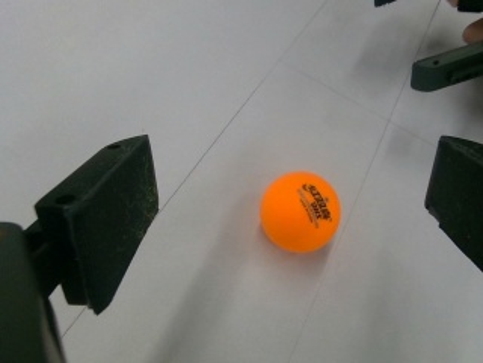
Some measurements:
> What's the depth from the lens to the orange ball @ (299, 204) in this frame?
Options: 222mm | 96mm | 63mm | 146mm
146mm
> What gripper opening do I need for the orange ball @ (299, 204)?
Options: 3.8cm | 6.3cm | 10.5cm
3.8cm
